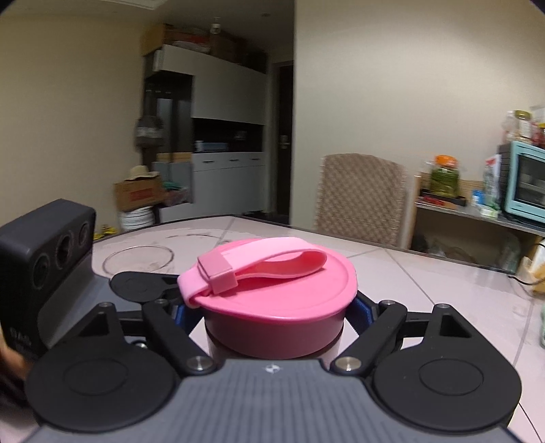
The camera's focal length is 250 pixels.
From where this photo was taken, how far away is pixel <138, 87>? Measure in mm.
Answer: 1820
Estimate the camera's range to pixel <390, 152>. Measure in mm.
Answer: 1107
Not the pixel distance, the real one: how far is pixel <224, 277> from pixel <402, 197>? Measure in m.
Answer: 1.100
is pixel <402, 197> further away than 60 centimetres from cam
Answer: yes
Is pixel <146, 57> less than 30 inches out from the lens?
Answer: no
